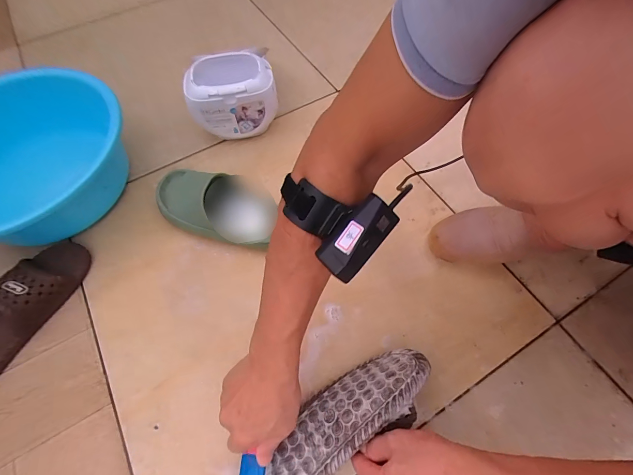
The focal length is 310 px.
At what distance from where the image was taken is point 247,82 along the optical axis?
53.9 cm

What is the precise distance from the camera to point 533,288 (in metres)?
0.487

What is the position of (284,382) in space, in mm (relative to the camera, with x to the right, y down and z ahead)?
(-32, 145, 313)

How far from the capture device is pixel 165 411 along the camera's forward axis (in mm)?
425

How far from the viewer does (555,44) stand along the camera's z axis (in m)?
0.153

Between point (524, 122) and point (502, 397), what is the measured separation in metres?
0.401

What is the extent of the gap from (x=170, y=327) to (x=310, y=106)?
1.695ft

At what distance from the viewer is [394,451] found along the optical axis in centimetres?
31.5

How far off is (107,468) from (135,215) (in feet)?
1.268

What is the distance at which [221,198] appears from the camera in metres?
0.509

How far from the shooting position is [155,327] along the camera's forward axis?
1.552 feet

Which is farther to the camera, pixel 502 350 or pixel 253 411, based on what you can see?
pixel 502 350

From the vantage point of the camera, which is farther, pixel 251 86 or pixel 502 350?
pixel 251 86

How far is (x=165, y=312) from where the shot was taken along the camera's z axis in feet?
1.582

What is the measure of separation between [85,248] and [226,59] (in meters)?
0.423

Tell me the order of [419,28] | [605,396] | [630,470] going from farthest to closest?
[605,396], [630,470], [419,28]

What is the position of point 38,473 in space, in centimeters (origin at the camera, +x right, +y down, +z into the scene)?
(-35.3, 29.9, 39.9)

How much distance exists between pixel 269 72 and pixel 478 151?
1.593 feet

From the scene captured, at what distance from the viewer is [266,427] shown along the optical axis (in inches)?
12.43

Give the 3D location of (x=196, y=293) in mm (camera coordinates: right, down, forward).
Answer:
(-186, 87, 487)

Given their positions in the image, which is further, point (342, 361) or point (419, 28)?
point (342, 361)

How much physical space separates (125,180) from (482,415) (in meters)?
0.690

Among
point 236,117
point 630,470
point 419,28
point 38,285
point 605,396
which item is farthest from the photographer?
point 236,117
